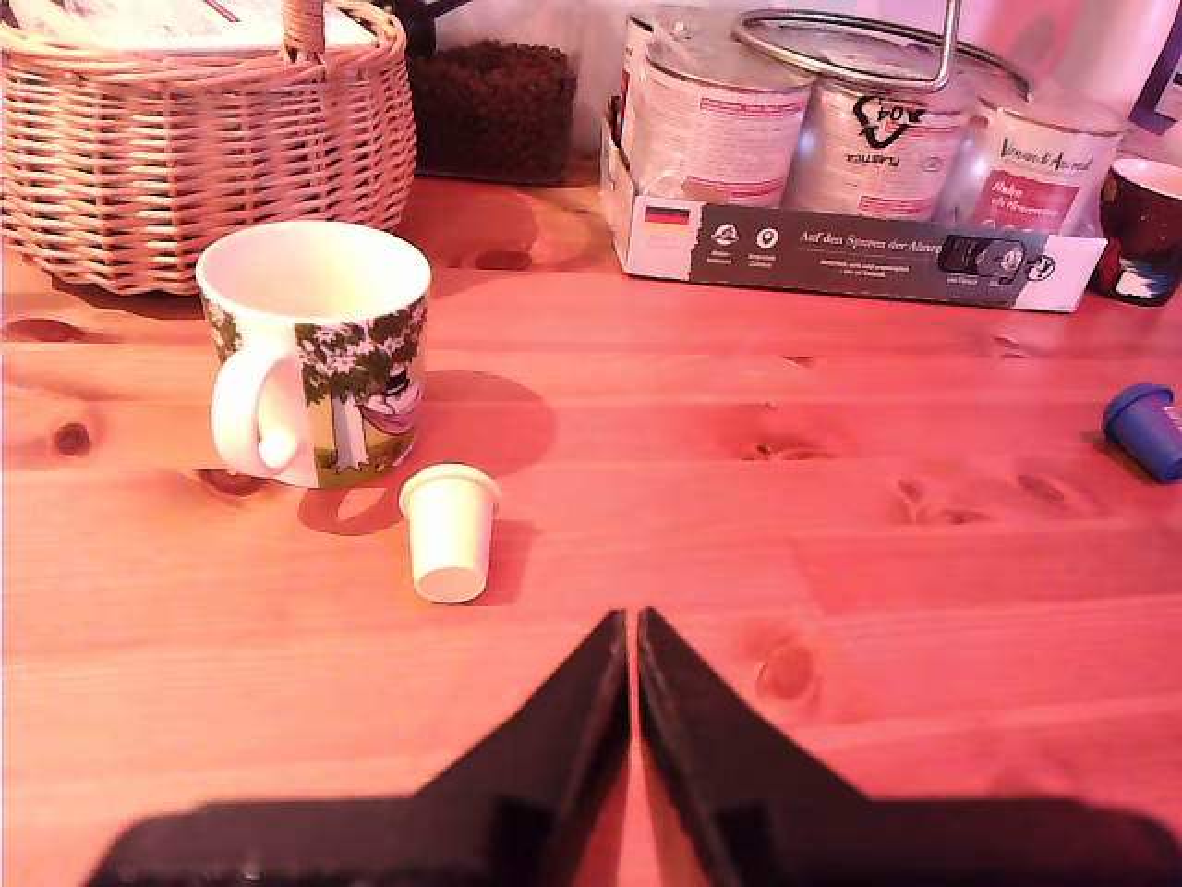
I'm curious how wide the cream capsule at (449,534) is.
Approximately 27 mm.
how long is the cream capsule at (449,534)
It's 49 mm long.
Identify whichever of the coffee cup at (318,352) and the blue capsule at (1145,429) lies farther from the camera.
The blue capsule is the more distant one.
